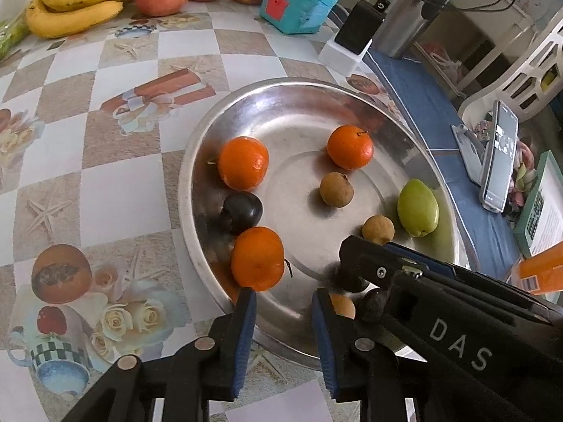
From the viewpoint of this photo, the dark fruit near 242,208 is 0.155 m away.
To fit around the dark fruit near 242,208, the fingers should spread 0.024 m.
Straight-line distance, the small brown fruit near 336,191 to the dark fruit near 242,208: 0.071 m.
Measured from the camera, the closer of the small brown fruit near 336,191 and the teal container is the small brown fruit.
